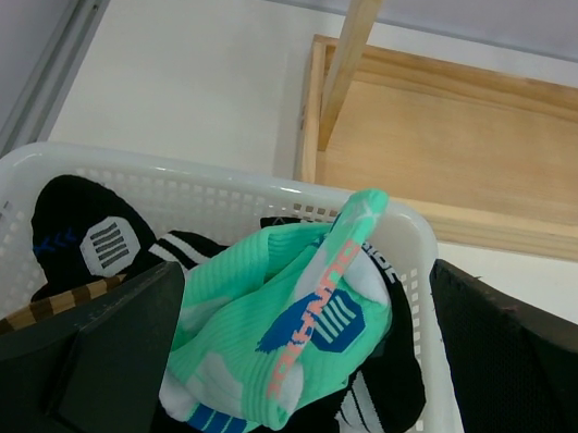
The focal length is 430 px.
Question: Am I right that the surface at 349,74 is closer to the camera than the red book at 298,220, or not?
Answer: Not found.

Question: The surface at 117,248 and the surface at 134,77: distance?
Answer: About 0.260 m.

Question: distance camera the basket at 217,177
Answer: About 0.341 m.

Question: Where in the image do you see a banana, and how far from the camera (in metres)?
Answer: Not in this picture.

